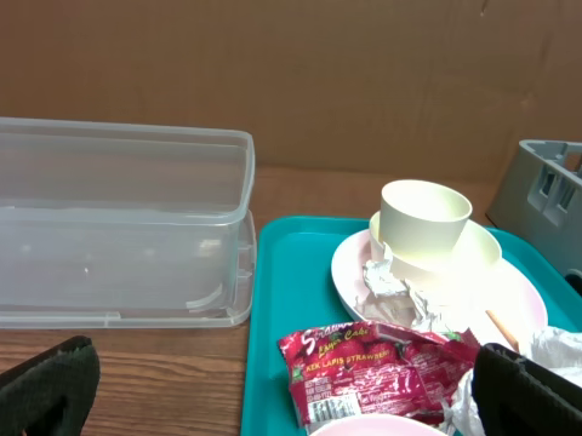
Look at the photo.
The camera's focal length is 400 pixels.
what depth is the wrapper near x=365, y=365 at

Around 10.4 inches

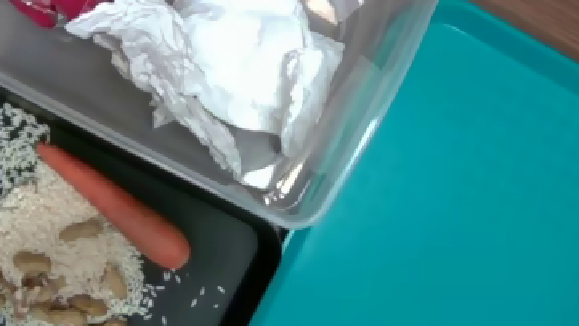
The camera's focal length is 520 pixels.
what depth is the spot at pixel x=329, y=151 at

Around 13.3 inches

